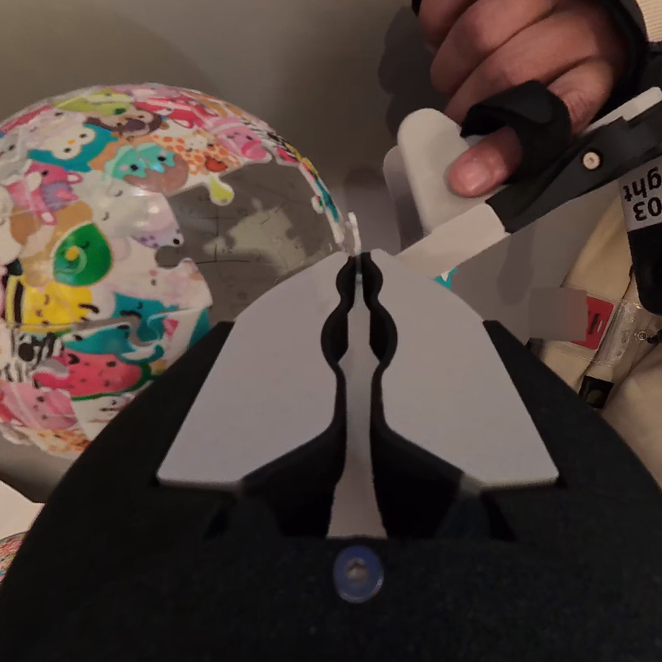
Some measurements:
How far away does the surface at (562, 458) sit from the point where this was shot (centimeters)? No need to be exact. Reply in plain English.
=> It's 7 centimetres away.
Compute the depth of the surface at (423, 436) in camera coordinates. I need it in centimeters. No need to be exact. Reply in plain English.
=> Looks like 7 centimetres.
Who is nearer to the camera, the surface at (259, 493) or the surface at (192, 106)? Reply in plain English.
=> the surface at (259, 493)
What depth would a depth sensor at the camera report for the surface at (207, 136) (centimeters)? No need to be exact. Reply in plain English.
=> Estimated at 10 centimetres.
